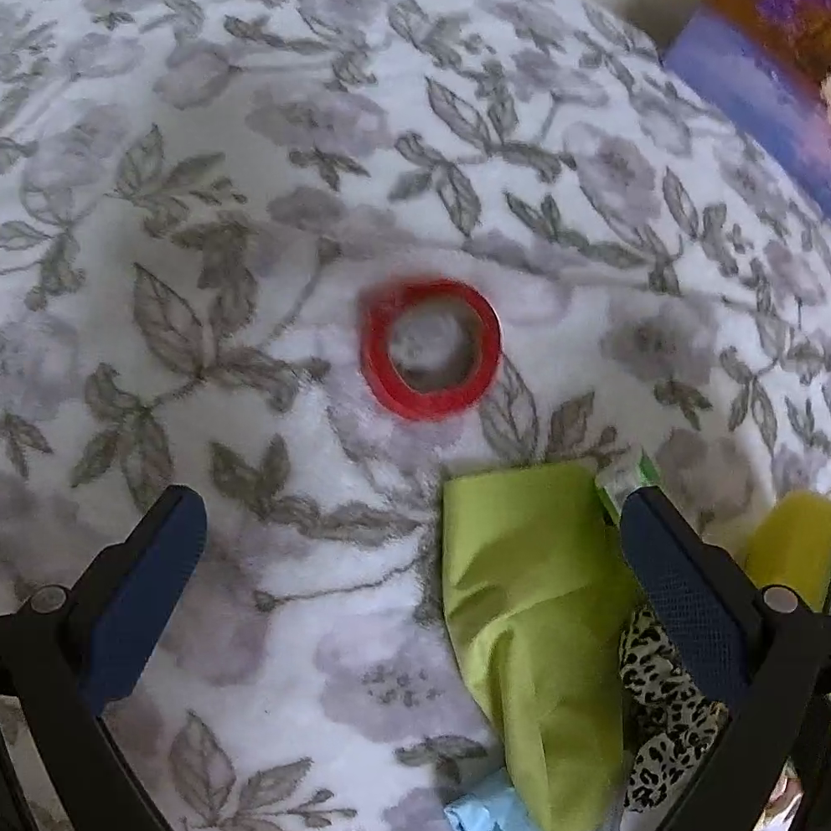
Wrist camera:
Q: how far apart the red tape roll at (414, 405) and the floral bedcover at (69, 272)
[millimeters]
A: 165 millimeters
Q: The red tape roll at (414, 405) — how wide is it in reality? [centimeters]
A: 5.6 centimeters
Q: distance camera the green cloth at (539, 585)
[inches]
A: 6.8 inches
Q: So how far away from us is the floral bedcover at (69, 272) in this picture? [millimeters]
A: 194 millimeters
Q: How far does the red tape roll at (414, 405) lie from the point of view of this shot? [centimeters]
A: 19.3 centimeters
